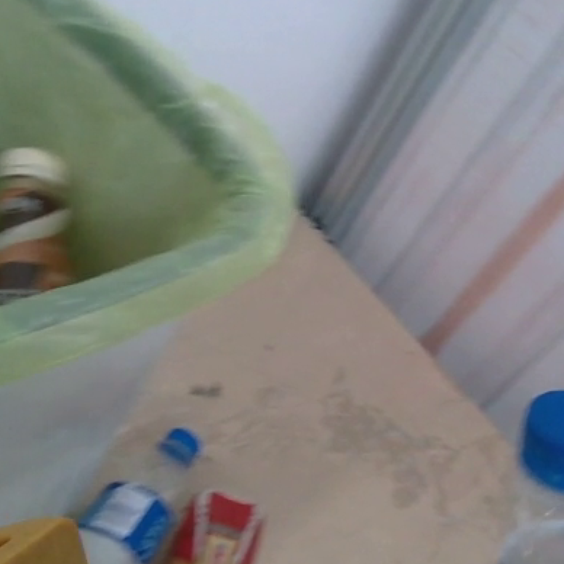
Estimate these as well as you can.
Query: For alignment with the blue label @ column 130, row 513, is a rightward move of the end effector required? Answer yes or no.
Result: No.
Query: How far left or right of the fingertips is the light green bag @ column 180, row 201, in meters?
Result: Left 0.09 meters.
Query: By how much should the gripper move forward to bring its tips level with the light green bag, in meters?
Result: 0.21 meters.
Query: The blue label @ column 130, row 513 — depth, in meters?
Result: 0.37 meters.
